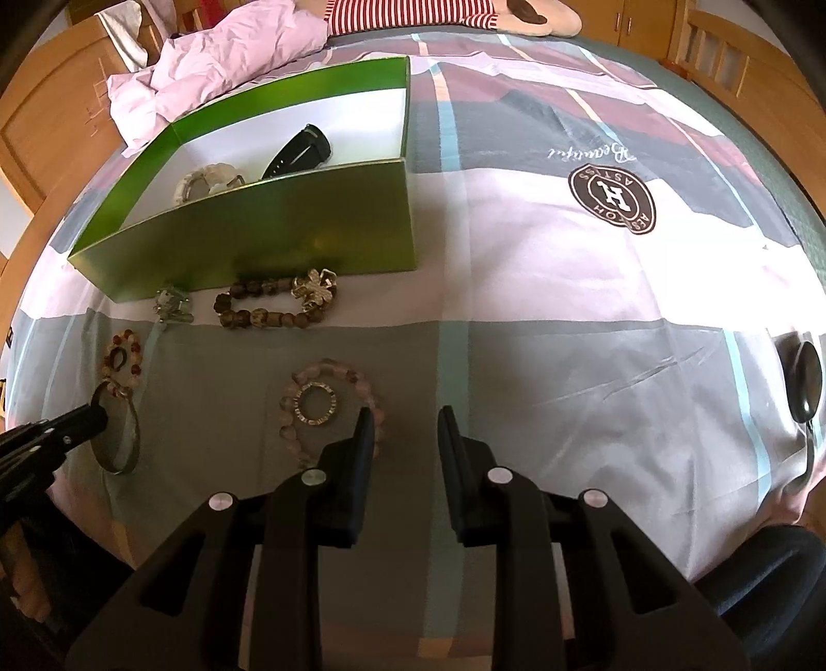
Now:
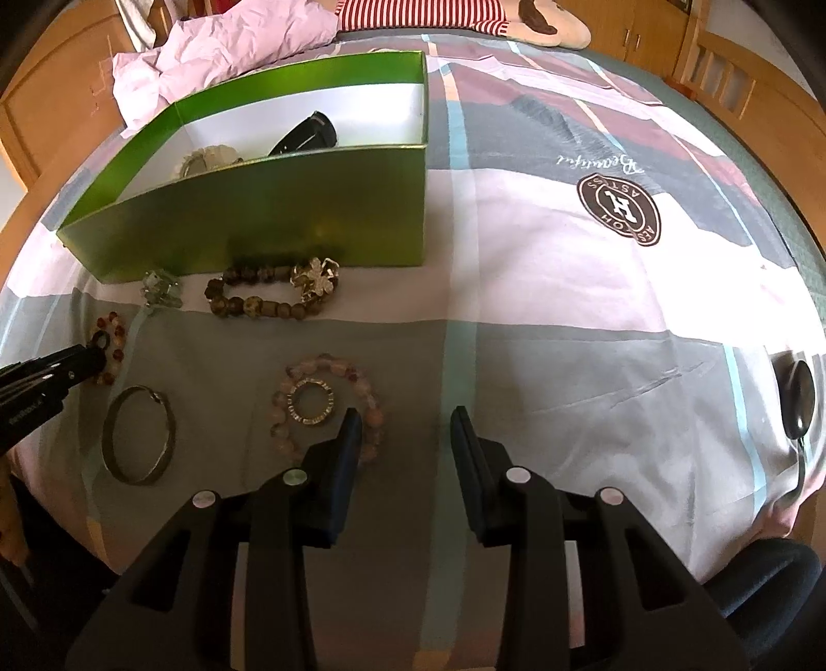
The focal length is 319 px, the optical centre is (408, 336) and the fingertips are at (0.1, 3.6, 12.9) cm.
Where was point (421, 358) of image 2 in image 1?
[417, 359]
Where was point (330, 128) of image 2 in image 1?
[323, 140]
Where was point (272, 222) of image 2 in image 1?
[271, 239]
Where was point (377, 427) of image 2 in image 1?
[377, 426]
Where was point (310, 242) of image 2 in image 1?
[309, 254]
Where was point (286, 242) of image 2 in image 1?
[287, 255]
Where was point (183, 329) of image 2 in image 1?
[195, 343]
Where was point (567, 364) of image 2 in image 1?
[560, 357]
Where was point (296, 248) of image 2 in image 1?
[297, 260]
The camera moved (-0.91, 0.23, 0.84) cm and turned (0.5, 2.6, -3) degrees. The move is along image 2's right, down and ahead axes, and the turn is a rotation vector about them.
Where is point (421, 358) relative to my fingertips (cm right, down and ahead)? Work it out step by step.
In image 1: (417, 359)
Lens distortion: small
Without the rotation = (417, 359) rotated by (-0.5, -2.6, 3) degrees = (401, 362)
Disparity in x = 401 - 421 = -20 px
Pixels from centre = 401 - 408 = -7 px
Depth = (focal length * move right - pixels from centre * move ahead) / disparity = (319 * (-0.91) - (-7) * 0.84) / (-20) = (-290.29 - (-5.88)) / (-20) = -284.41 / (-20) = 14.2 cm
Right of the camera = (x - centre x) * depth / focal length = (421 - 408) * 14.2 / 319 = 0.6 cm
Down from the camera = (y - centre y) * depth / focal length = (358 - 336) * 14.2 / 319 = 1.0 cm
Offset = (right, down, depth) - fingertips = (0.6, 1.0, 14.2) - (0.1, 3.6, 12.9) = (0.5, -2.6, 1.3) cm
If I closed now, would that point be between the fingertips? no
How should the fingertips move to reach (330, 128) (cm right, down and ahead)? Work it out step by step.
In image 1: (323, 140)
Lens distortion: too large to triangulate
Depth ≈ 20.6 cm
Right of the camera ≈ -6.1 cm
Down from the camera ≈ -16.2 cm
Offset = (right, down, depth) - fingertips = (-6.1, -16.2, 20.6) - (0.1, 3.6, 12.9) = (-6.2, -19.8, 7.7) cm
If I closed now, would that point be between the fingertips? no
